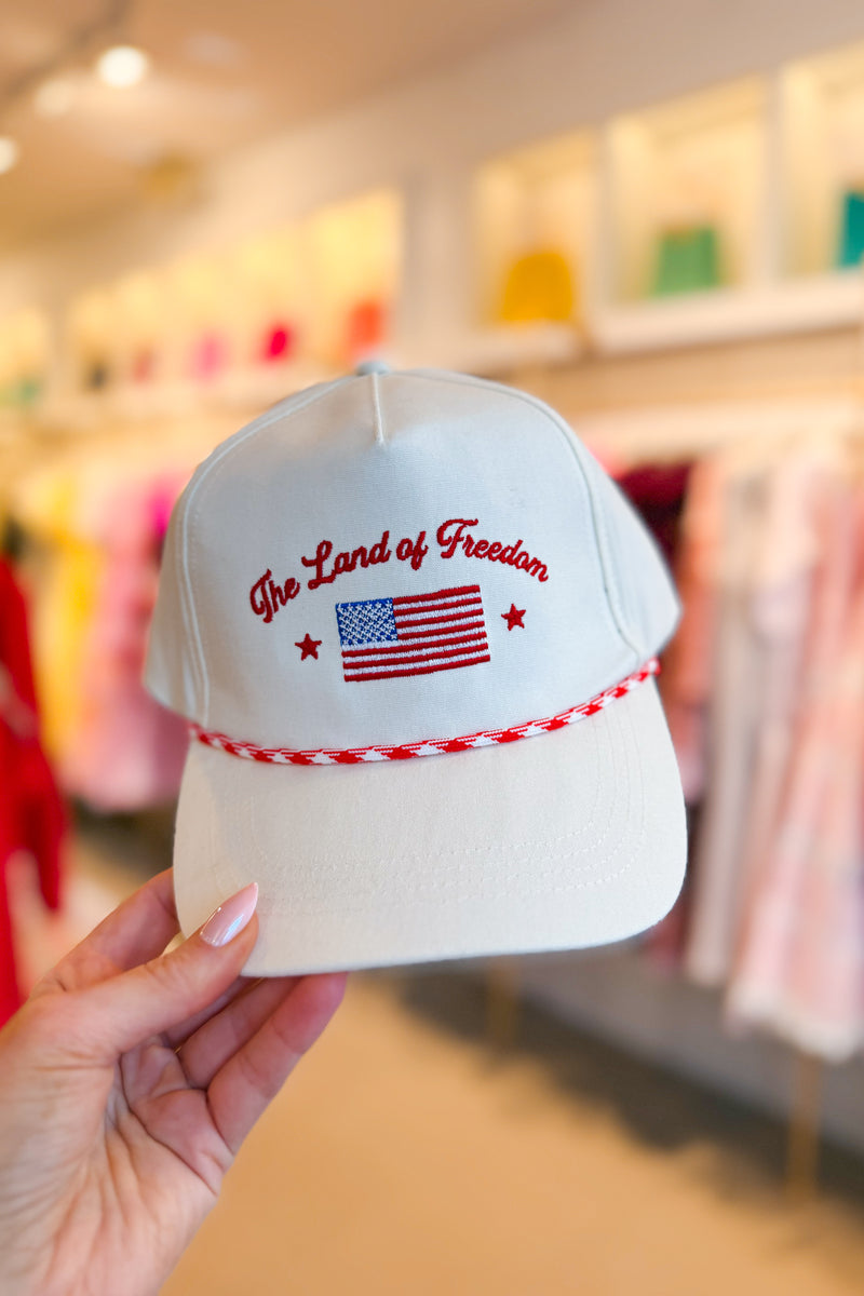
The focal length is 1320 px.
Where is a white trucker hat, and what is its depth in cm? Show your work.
Position in the image: (416, 679)
Endpoints: (349, 378), (478, 954)
Size in the image = sqrt((478 - 349)**2 + (954 - 378)**2) = 590 px
Real size ~ 20.1 cm
Distance = focal length * real size / size in the image = 1320 * 20.1 / 590 = 45.0 cm
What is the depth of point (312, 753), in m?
0.460
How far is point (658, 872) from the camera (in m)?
0.440
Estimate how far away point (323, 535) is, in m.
0.444
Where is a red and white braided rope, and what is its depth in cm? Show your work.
Position in the image: (428, 743)
Endpoints: (199, 739), (657, 669)
Size in the image = sqrt((657 - 199)**2 + (739 - 669)**2) = 463 px
Real size ~ 16.1 cm
Distance = focal length * real size / size in the image = 1320 * 16.1 / 463 = 45.9 cm
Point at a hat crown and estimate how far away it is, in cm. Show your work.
Position in the image: (400, 569)
Endpoints: (158, 601), (651, 542)
Size in the image = sqrt((651 - 158)**2 + (601 - 542)**2) = 497 px
Real size ~ 17.0 cm
Distance = focal length * real size / size in the image = 1320 * 17.0 / 497 = 45.2 cm
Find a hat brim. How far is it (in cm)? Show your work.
Position in the image: (440, 847)
Endpoints: (175, 874), (684, 823)
Size in the image = sqrt((684 - 175)**2 + (874 - 823)**2) = 512 px
Real size ~ 17.2 cm
Distance = focal length * real size / size in the image = 1320 * 17.2 / 512 = 44.3 cm
